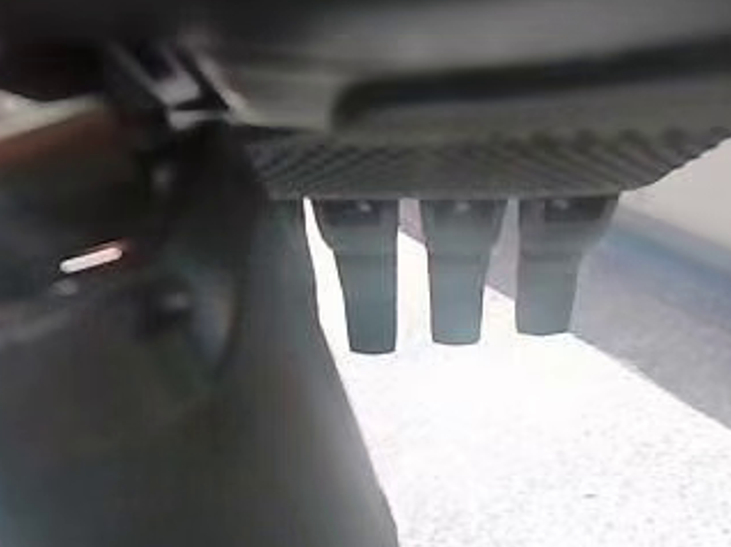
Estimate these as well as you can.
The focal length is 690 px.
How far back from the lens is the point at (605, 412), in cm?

61.1 cm.

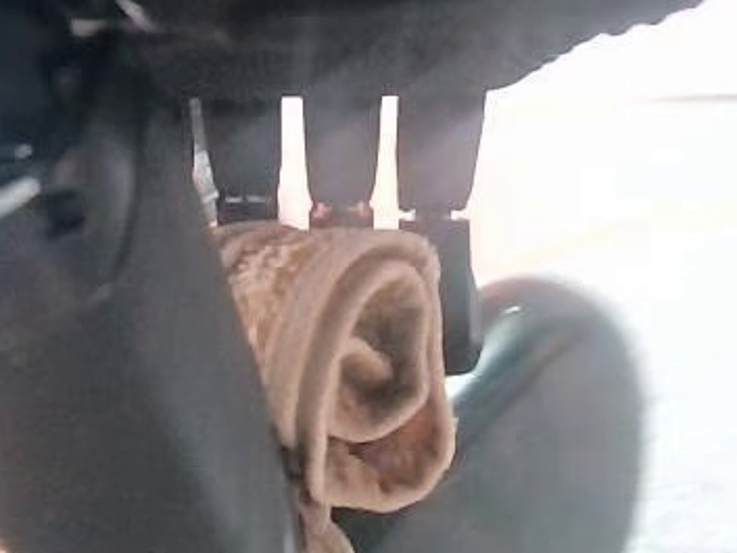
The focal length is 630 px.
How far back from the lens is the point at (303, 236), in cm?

8.6 cm.

